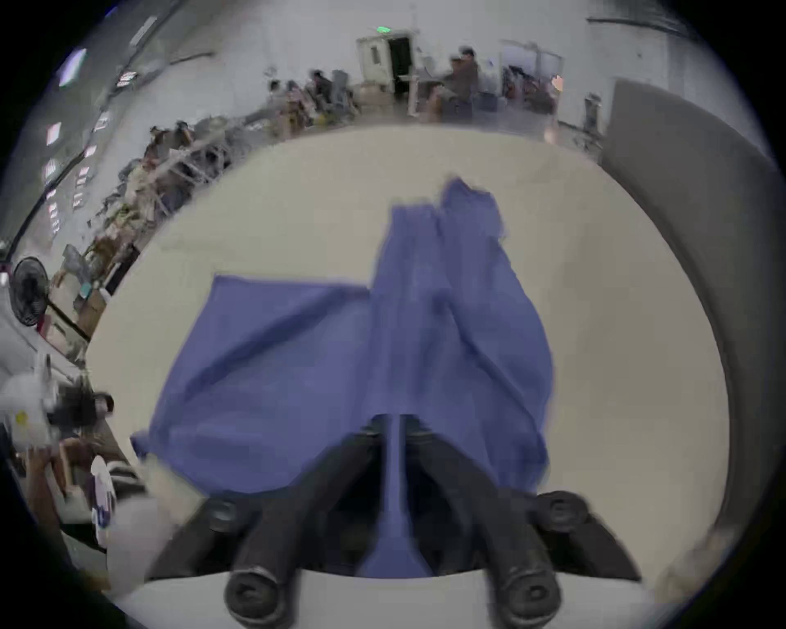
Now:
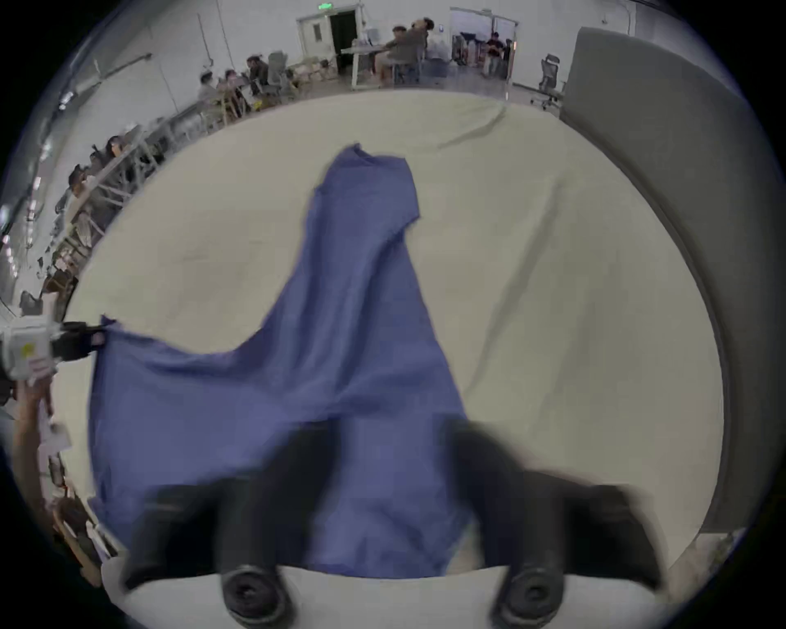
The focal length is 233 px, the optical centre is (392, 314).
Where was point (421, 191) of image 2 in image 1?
[509, 220]
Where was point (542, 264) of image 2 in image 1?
[579, 267]
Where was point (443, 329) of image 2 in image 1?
[530, 288]
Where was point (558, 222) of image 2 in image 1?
[589, 247]
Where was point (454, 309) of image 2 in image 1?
[534, 280]
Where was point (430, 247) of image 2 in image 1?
[519, 251]
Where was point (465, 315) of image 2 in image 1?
[540, 284]
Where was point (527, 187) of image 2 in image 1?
[571, 225]
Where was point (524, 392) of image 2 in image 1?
[572, 322]
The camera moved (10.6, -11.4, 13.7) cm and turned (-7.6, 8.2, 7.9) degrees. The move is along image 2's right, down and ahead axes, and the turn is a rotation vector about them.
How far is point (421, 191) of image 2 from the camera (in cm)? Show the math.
Match in image 1: (509, 220)
Lens distortion: too large to triangulate
Depth by eye ≈ 25.8 cm
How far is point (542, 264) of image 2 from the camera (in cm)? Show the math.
Match in image 1: (579, 267)
Lens distortion: too large to triangulate
Depth by eye ≈ 20.2 cm
